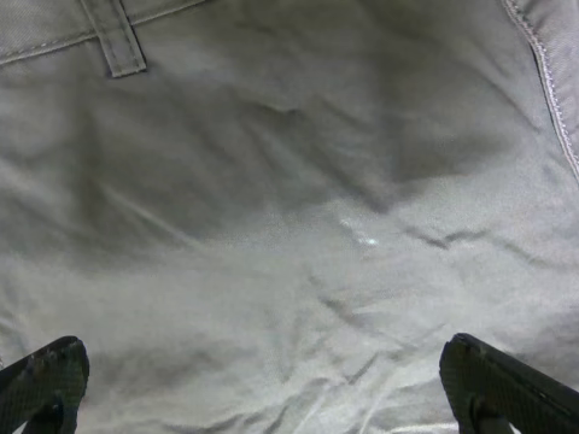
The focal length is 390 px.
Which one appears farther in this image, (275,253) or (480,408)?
(275,253)

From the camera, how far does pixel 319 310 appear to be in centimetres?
16.9

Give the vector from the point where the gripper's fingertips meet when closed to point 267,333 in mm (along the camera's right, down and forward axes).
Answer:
(-3, 16, 73)

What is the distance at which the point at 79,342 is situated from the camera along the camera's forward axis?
0.297 ft

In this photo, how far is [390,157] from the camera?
152mm

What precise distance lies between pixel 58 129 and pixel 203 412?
13.5cm

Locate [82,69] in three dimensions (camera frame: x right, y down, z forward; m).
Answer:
(-0.067, -0.048, 0.122)

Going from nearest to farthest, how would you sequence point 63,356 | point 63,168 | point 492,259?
point 63,356
point 63,168
point 492,259

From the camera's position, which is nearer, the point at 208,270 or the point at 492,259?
the point at 208,270

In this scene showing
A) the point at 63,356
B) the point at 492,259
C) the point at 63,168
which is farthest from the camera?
the point at 492,259

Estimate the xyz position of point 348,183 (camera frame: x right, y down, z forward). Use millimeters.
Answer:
(22, -13, 152)

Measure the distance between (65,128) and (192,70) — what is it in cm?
4.7

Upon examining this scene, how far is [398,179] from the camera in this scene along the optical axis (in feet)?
0.51

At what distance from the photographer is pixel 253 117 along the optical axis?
0.452 feet

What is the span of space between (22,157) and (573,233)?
22.5 cm

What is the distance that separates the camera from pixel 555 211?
0.571ft

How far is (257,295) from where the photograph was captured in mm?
162

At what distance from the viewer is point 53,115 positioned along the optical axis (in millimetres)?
125

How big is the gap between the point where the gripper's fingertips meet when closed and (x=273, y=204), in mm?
67

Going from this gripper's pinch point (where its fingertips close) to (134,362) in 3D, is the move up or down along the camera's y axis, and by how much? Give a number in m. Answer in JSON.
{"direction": "down", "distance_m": 0.028}

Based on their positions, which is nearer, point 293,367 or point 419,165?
point 419,165

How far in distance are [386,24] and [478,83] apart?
4.2 centimetres

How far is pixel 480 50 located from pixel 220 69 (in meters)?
0.09

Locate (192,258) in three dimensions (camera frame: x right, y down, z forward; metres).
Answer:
(-0.038, 0.016, 0.151)

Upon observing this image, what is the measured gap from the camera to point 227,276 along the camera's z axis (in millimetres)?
156

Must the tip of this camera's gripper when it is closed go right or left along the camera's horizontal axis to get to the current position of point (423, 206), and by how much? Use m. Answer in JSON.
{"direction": "right", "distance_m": 0.061}

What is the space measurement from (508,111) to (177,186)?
129mm
